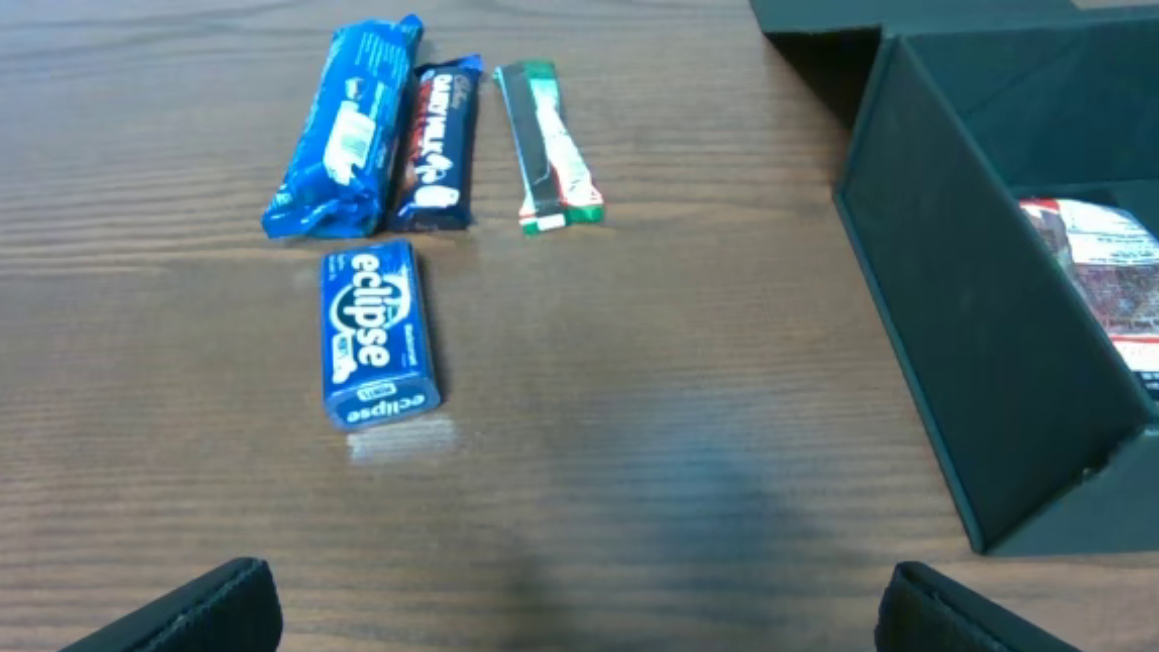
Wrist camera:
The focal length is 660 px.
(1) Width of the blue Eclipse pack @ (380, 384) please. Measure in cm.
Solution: Around 3.8 cm across.
